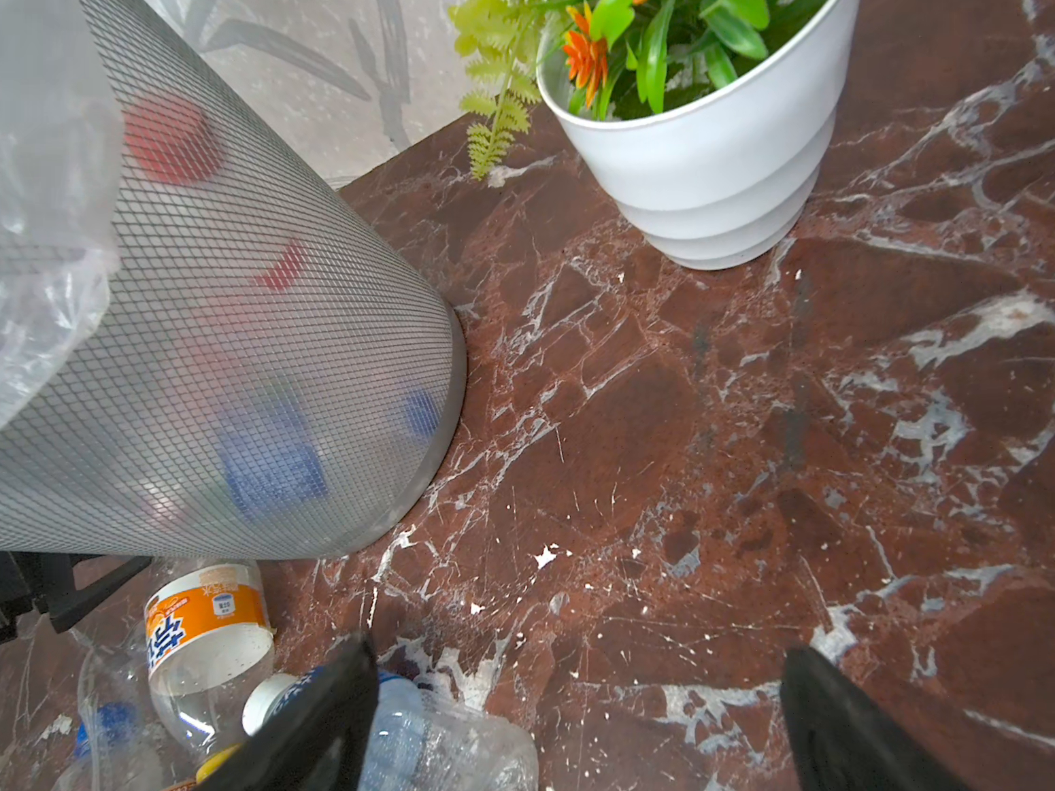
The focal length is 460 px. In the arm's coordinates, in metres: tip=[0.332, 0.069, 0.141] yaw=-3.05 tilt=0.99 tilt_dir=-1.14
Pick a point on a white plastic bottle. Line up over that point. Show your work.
White plastic bottle: pixel (206, 613)
Going straight down, the gripper lands at: (703, 647)
Gap right in the image ≈ -0.297 m
Gap up in the image ≈ 0.017 m
Image right, in the arm's axes = (cos(yaw), sin(yaw)) = (cos(-3.05), sin(-3.05)) = (-0.996, -0.091)
Image up, in the arm's axes = (-sin(yaw), cos(yaw)) = (0.091, -0.996)
Move = gap right × image right + gap up × image up = -0.297 × (-0.996, -0.091) + 0.017 × (0.091, -0.996) = (0.297, 0.010) m
Goal = tip + move = (0.332, 0.069) + (0.297, 0.010) = (0.629, 0.079) m
Length of the move = √(0.297² + 0.010²) = 0.297 m
Lined up already (within 0.02 m)? 0.297 ≥ 0.02, so no
